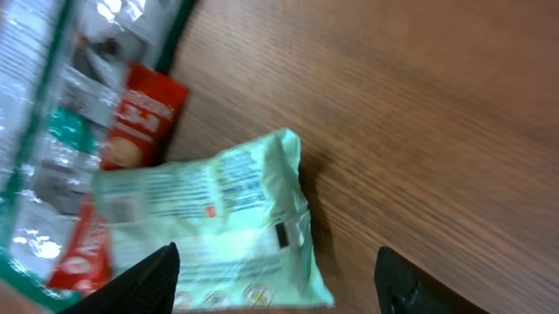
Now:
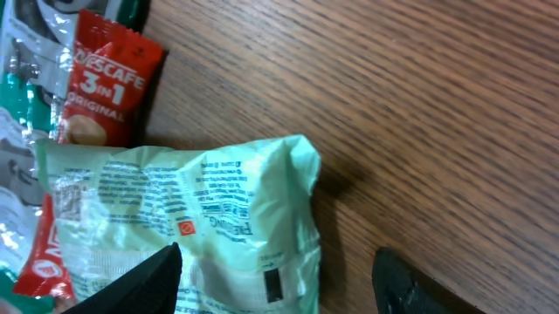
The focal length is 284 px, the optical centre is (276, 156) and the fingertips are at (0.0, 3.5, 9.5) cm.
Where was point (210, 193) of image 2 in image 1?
[228, 179]
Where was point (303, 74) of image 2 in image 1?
[290, 106]
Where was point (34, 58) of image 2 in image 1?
[86, 96]
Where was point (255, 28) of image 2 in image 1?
[257, 73]
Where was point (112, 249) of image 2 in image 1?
[159, 238]
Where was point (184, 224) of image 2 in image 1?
[209, 209]
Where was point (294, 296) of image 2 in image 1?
[297, 244]
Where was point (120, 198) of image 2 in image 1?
[162, 198]
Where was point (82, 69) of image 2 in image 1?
[125, 103]
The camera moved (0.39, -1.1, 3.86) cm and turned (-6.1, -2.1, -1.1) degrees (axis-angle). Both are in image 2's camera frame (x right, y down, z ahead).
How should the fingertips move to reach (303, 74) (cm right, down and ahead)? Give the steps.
Same point in image 1: (290, 106)
Lens distortion: small
With the camera's turn undone = (290, 106) rotated by (6.1, 2.1, 1.1) degrees = (302, 74)
Parallax in x = 302 - 303 = -1 px, too small to triangulate
Estimated depth ≈ 10.4 cm
Right of the camera = (x - centre x) × depth / focal length = (303 - 276) × 10.4 / 284 = 1.0 cm
Down from the camera = (y - centre y) × depth / focal length = (74 - 156) × 10.4 / 284 = -3.0 cm
Offset = (right, down, depth) - fingertips = (1.0, -3.0, 10.4) - (0.0, 3.5, 9.5) = (1.0, -6.5, 0.9) cm
Between the fingers? no
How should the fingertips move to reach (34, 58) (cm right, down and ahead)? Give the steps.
Same point in image 1: (86, 96)
Lens distortion: small
With the camera's turn undone = (86, 96) rotated by (6.1, 2.1, 1.1) degrees = (97, 62)
Parallax in x = 97 - 34 = 63 px
Pixels from centre = 97 - 276 = -179 px
Depth = (focal length × move right - pixels from centre × move ahead) / parallax = (284 × 0.39 - (-179) × 3.86) / 63 = (110.76 - (-690.94)) / 63 = 801.7 / 63 = 12.7 cm
Right of the camera ≈ -11.0 cm
Down from the camera ≈ -4.5 cm
Offset = (right, down, depth) - fingertips = (-11.0, -4.5, 12.7) - (0.0, 3.5, 9.5) = (-11.0, -8.0, 3.2) cm
Between the fingers? no
